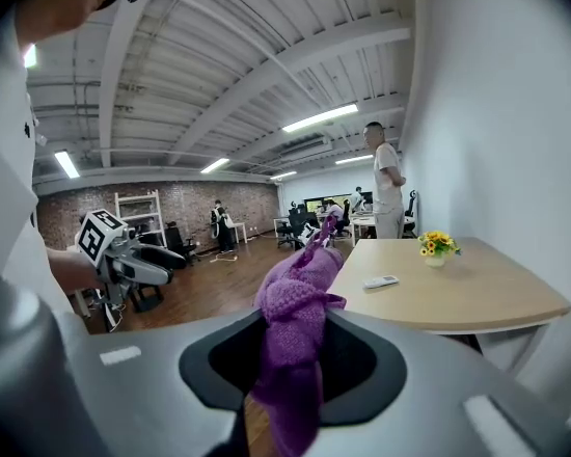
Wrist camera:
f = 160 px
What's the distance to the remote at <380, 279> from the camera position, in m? 0.541 m
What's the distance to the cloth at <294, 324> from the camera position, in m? 0.086 m
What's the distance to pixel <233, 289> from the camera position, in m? 2.080 m
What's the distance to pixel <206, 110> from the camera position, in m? 2.015 m
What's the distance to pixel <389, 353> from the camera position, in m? 0.047 m
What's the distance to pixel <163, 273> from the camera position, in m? 0.207 m
